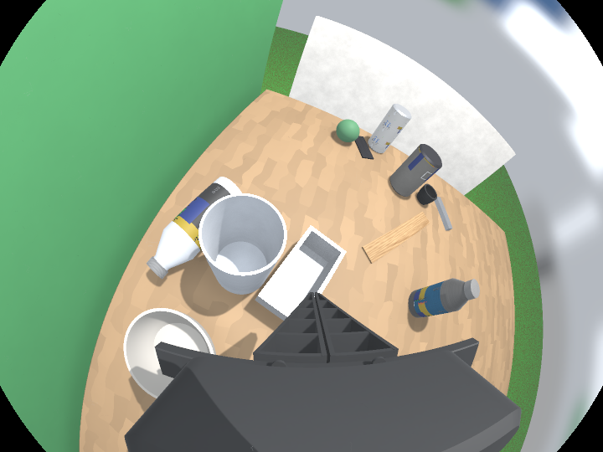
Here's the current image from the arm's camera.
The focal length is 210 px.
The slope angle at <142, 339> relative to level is 74 degrees.
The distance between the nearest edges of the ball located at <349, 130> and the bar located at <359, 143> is 1.4 centimeters.
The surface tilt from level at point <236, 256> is 0 degrees.
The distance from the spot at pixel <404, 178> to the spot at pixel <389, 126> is 13.0 centimeters.
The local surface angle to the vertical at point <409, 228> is 90 degrees.
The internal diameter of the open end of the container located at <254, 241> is 7.4 centimeters.
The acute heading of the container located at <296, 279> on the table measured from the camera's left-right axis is 57 degrees.
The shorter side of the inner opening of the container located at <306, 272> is 5.0 centimeters.
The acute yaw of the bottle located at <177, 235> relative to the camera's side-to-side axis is 57 degrees.
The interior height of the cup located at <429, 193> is 3.2 centimeters.
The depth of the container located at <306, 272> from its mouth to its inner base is 4.8 centimeters.
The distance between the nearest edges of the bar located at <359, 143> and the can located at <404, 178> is 5.9 centimeters.
